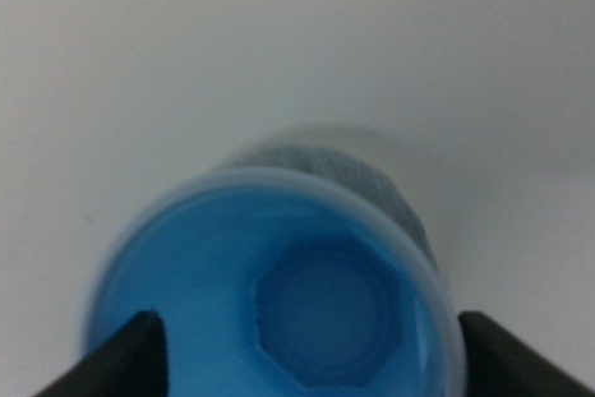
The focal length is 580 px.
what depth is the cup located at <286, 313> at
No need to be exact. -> Roughly 7 inches from the viewpoint.
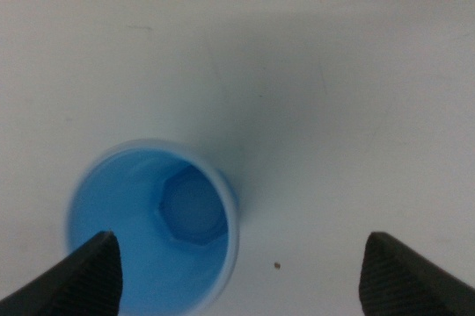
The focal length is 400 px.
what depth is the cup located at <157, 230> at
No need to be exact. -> Roughly 9 inches from the viewpoint.
